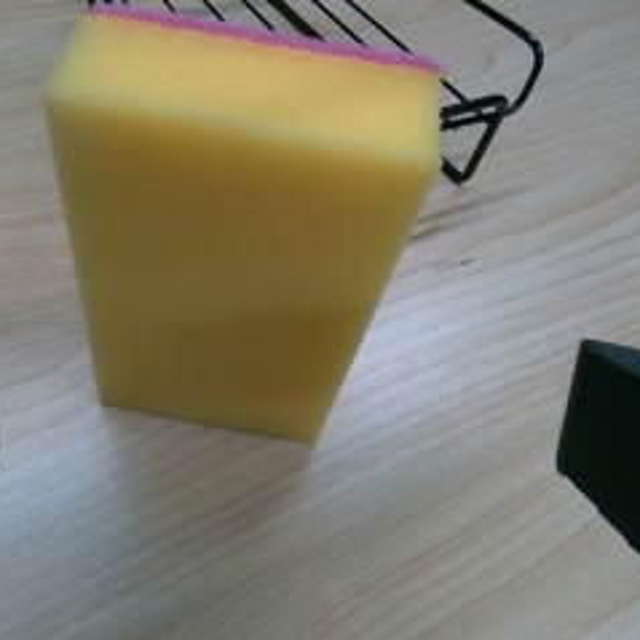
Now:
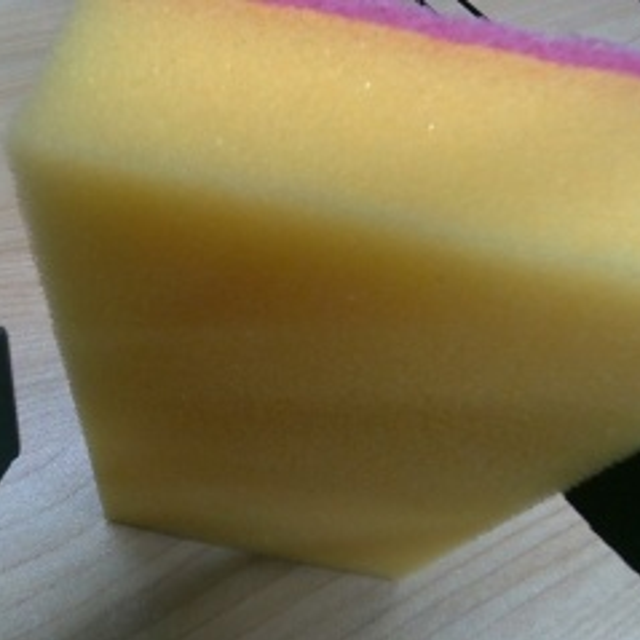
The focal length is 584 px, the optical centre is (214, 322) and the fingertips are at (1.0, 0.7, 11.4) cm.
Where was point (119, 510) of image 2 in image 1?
[108, 394]
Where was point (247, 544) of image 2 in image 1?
[201, 416]
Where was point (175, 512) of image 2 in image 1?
[147, 386]
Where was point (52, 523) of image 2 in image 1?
[60, 408]
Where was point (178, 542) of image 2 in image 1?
[151, 419]
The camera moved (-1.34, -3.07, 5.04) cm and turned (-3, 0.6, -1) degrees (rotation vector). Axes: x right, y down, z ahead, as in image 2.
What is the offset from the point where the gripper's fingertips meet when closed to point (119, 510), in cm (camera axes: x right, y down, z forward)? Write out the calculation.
Same point in image 1: (108, 394)
Lens distortion: small
Without the rotation = (108, 394) rotated by (3, -0.6, 1) degrees = (101, 361)
Parallax in y = 361 − 510 = -149 px
Pixels from centre = 361 − 322 = 39 px
Depth = (focal length × move down − pixels from centre × move ahead) ÷ parallax = (584 × (-3.07) − 39 × 5.04) ÷ (-149) = (-1792.88 − 196.56) ÷ (-149) = -1989.44 ÷ (-149) = 13.4 cm
Right of the camera = (x − centre x) × depth ÷ focal length = (119 − 214) × 13.4 ÷ 584 = -2.2 cm
Down from the camera = (y − centre y) × depth ÷ focal length = (510 − 322) × 13.4 ÷ 584 = 4.3 cm
From the fingertips = (right, down, depth) − fingertips = (-2.2, 4.3, 13.4) − (1.0, 0.7, 11.4) = (-3.2, 3.6, 2.0) cm
Would closing now pinch that exact spot? no
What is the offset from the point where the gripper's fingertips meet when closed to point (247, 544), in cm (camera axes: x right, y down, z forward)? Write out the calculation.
Same point in image 1: (201, 416)
Lens distortion: small
Without the rotation = (201, 416) rotated by (3, -0.6, 1) degrees = (194, 385)
Parallax in y = 385 − 544 = -159 px
Pixels from centre = 385 − 322 = 63 px
Depth = (focal length × move down − pixels from centre × move ahead) ÷ parallax = (584 × (-3.07) − 63 × 5.04) ÷ (-159) = (-1792.88 − 317.52) ÷ (-159) = -2110.4 ÷ (-159) = 13.3 cm
Right of the camera = (x − centre x) × depth ÷ focal length = (247 − 214) × 13.3 ÷ 584 = 0.8 cm
Down from the camera = (y − centre y) × depth ÷ focal length = (544 − 322) × 13.3 ÷ 584 = 5.1 cm
From the fingertips = (right, down, depth) − fingertips = (0.8, 5.1, 13.3) − (1.0, 0.7, 11.4) = (-0.2, 4.4, 1.9) cm
Would closing now pinch that exact spot? no
